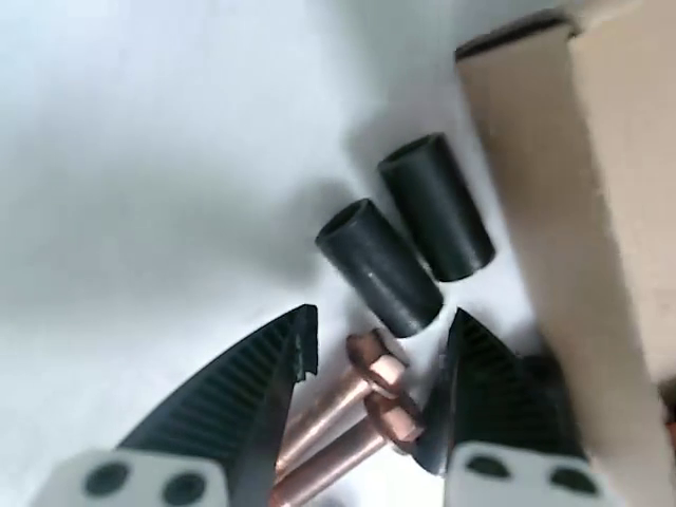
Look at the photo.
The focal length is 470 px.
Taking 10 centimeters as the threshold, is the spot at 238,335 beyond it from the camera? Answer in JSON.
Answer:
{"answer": true}
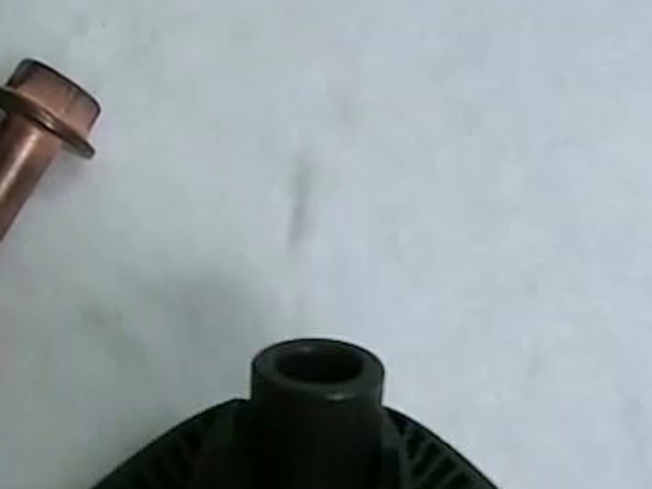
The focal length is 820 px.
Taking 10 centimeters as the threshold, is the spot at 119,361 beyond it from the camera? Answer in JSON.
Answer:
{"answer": true}
